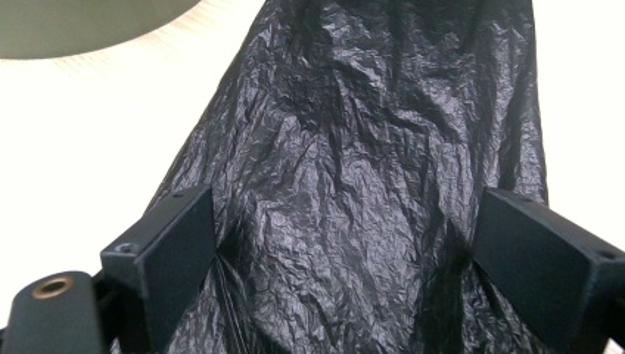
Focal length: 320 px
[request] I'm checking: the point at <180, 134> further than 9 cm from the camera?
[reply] Yes
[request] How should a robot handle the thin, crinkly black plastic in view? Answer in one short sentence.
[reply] Pinch a fold of it gently and lift slowly so that it doesn't tear.
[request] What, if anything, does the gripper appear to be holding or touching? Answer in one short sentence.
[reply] The gripper's fingers are spread apart over crinkled black plastic, and it isn't clear whether they are touching it.
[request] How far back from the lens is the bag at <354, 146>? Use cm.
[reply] It's about 11.3 cm away.
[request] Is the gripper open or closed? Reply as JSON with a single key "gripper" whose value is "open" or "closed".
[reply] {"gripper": "open"}
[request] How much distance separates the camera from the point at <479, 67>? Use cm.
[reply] That's 13.1 cm.
